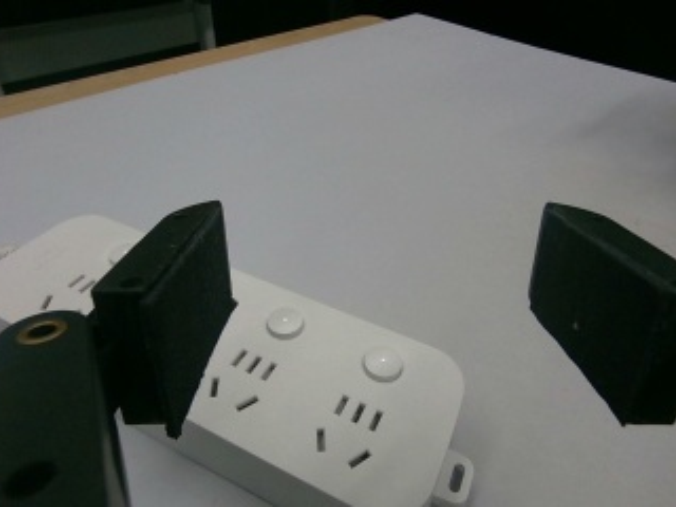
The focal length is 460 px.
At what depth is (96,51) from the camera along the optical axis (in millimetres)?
1583

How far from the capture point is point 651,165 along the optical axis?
1.185 ft

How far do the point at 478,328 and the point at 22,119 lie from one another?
0.390 meters

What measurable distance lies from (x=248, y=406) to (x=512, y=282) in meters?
0.163

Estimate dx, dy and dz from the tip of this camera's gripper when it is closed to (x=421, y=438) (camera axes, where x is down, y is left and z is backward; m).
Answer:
(0.060, -0.015, -0.041)

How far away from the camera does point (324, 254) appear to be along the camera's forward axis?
266mm

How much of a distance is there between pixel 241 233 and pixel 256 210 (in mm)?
25

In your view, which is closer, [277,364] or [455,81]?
[277,364]

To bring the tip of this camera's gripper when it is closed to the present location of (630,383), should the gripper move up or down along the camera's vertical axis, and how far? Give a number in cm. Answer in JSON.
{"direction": "down", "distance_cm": 2.0}

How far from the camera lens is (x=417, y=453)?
14.8cm

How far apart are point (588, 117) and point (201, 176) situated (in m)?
0.358

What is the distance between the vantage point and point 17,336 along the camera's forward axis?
0.231 ft

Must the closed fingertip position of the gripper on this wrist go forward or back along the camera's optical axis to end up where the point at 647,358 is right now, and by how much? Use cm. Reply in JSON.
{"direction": "back", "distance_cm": 3.8}

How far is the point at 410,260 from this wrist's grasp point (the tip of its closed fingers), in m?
0.156

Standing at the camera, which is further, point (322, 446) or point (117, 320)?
point (322, 446)

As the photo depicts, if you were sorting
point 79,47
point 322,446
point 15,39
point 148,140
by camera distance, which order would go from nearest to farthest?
point 322,446 → point 148,140 → point 15,39 → point 79,47

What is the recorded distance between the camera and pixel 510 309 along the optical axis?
0.780ft

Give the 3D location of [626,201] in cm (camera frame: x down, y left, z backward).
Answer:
(-3.7, -20.6, -32.0)

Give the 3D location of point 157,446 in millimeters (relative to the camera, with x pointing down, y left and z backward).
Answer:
(74, 69, -177)

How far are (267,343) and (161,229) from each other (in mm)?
95

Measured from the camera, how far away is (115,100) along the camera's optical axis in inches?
16.33

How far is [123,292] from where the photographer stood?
2.84 inches

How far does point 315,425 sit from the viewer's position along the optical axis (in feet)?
0.509

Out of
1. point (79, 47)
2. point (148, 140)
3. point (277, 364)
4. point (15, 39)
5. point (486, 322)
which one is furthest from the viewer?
point (79, 47)

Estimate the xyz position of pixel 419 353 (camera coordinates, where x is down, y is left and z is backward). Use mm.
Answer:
(39, -32, -179)

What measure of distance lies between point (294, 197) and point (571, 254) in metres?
0.234
